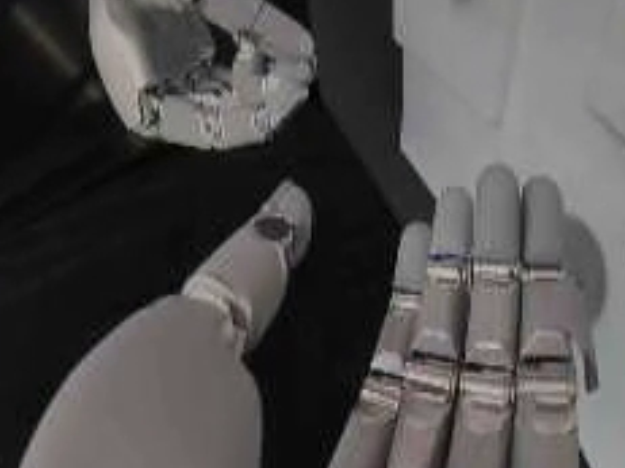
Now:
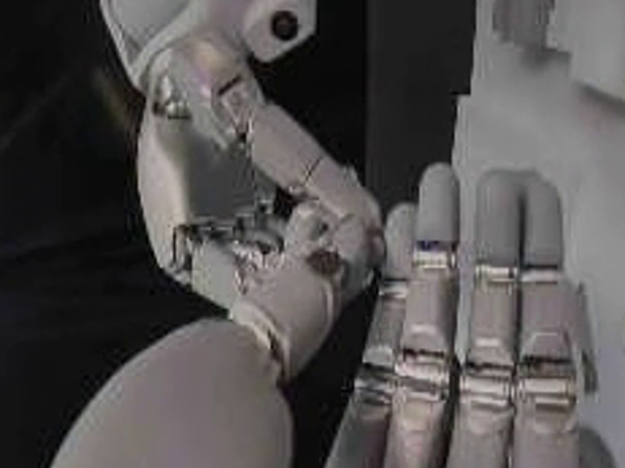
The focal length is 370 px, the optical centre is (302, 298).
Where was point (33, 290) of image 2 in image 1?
[0, 253]
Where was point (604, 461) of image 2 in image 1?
[589, 235]
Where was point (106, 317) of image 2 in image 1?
[76, 251]
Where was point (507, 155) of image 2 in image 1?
out of view
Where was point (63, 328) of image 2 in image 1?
[36, 278]
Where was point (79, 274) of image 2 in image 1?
[41, 219]
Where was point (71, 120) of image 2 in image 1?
[1, 67]
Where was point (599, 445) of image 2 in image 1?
[581, 220]
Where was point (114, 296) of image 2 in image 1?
[80, 227]
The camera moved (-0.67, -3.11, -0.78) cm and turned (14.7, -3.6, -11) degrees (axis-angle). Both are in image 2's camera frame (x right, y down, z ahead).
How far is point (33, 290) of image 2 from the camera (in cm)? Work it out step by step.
Match in image 1: (0, 253)
Lens distortion: too large to triangulate
Estimated depth ≈ 163.1 cm
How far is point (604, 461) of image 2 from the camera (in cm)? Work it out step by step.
Match in image 1: (589, 235)
Lens distortion: too large to triangulate
Estimated depth ≈ 17.1 cm
